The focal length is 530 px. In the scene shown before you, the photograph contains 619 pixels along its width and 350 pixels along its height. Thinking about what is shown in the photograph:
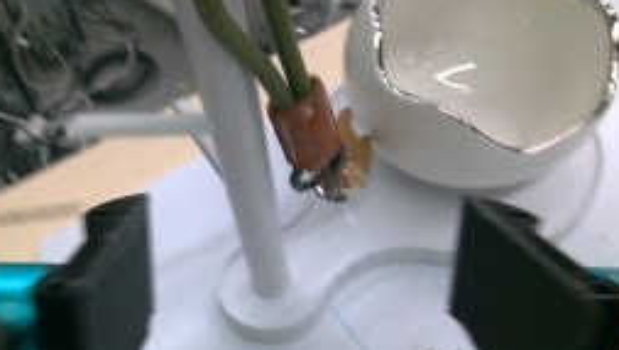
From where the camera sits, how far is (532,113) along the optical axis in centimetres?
32.5

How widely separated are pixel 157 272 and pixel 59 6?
1430 millimetres

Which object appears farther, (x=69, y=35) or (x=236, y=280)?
(x=69, y=35)

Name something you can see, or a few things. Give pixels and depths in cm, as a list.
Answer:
- white stand (255,177): 20.5 cm
- brown tag (309,133): 18.1 cm

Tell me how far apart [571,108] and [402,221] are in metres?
0.104

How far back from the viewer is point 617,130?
352mm

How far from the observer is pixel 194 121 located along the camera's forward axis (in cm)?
17.6

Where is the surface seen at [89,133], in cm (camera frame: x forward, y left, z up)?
(14.9, 6.4, 1.2)

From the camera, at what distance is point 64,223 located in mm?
356

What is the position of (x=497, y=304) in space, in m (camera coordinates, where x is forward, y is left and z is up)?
(0.092, -0.032, -0.022)

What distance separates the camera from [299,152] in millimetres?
185

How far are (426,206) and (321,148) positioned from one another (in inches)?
5.42

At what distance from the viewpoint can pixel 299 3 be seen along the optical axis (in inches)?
59.85

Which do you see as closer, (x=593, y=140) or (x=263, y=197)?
(x=263, y=197)

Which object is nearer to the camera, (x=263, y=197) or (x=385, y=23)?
(x=263, y=197)

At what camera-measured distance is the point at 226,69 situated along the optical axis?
0.164 meters

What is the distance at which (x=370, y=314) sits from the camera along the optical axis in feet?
0.916

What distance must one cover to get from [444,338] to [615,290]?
20.8 cm
